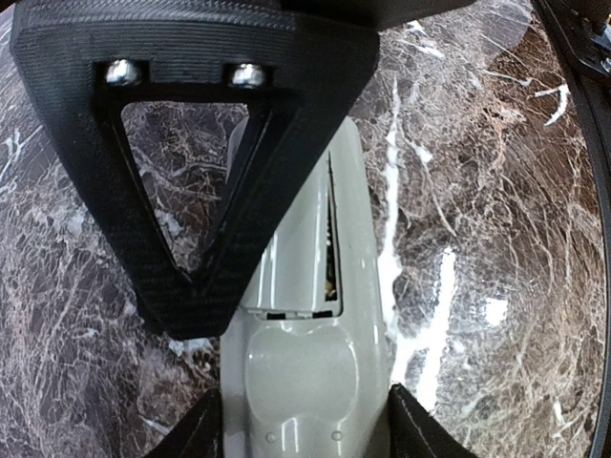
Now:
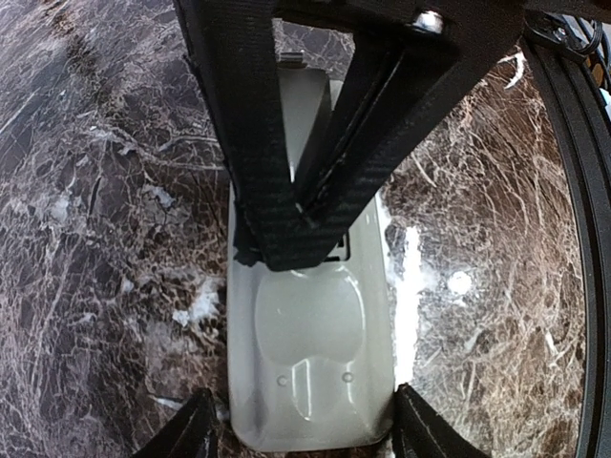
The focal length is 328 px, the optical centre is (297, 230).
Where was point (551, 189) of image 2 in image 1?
[583, 242]
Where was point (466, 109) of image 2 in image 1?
[500, 148]
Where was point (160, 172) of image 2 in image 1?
[172, 198]
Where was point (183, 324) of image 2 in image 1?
[178, 355]
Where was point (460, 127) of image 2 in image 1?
[491, 169]
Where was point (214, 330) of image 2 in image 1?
[206, 364]
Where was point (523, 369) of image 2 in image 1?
[523, 439]
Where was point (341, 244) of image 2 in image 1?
[333, 297]
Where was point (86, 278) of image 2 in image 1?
[93, 295]
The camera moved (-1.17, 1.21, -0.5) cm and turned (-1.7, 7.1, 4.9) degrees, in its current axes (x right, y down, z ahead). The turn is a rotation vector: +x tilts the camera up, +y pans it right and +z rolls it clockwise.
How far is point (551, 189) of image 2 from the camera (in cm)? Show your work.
Match in image 1: (583, 242)
Lens distortion: too large to triangulate
Depth ≈ 13.1 cm
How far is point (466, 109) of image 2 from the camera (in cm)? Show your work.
Match in image 1: (500, 148)
Lens distortion: too large to triangulate
Depth ≈ 14.4 cm
